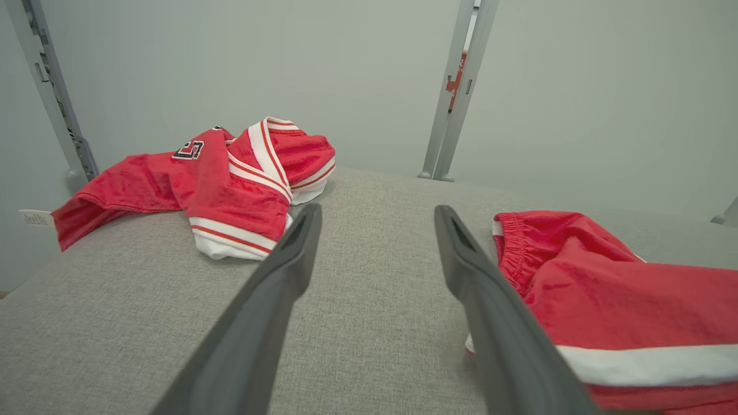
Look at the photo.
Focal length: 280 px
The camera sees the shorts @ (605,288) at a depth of 19.2 centimeters.
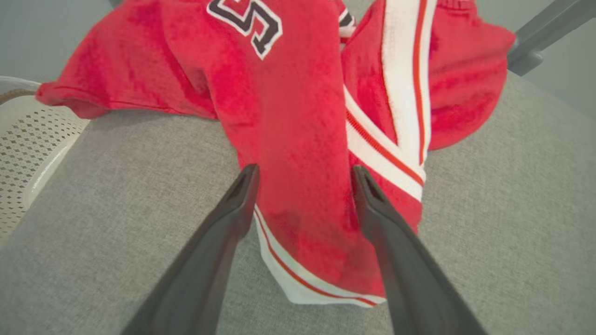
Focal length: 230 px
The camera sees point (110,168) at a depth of 15.2 centimeters.
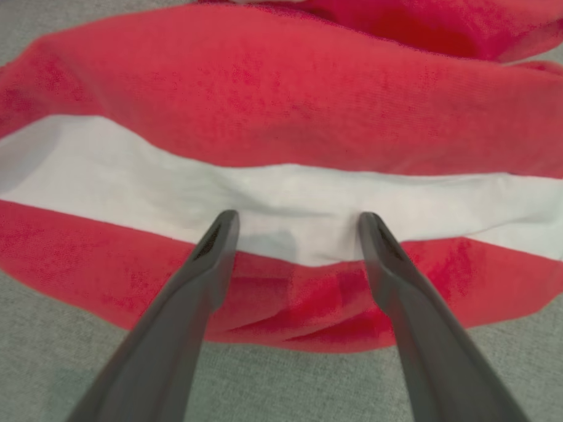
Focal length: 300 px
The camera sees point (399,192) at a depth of 10.9 centimeters.
